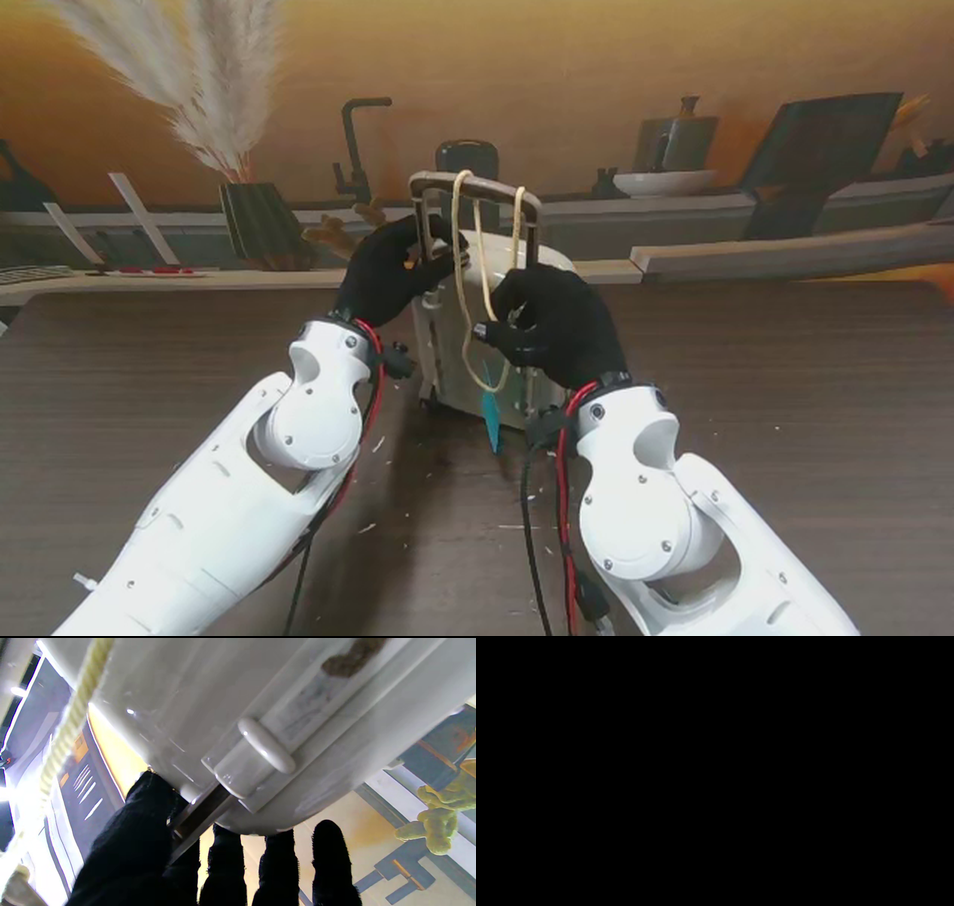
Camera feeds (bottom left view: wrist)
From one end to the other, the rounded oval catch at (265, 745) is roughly 2.4 cm.
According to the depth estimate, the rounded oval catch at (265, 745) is 6.3 cm from the camera.
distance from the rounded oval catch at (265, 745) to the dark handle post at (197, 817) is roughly 3.9 cm
